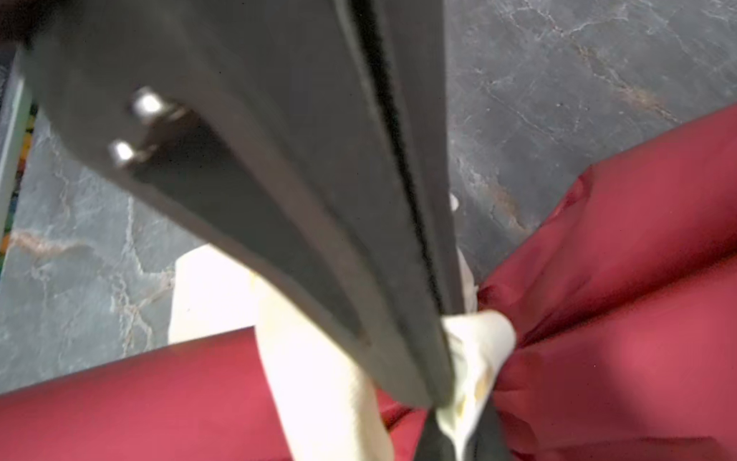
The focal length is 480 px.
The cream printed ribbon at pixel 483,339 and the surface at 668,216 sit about 9.8 centimetres from each other.
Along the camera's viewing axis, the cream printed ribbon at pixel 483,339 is 8.3 centimetres out.
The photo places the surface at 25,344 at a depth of 26.1 centimetres.
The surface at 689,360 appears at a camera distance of 12.6 centimetres.
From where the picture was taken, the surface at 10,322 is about 26.8 centimetres away.
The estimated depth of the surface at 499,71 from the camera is 26.9 centimetres.
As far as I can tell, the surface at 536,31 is 27.6 centimetres from the camera.
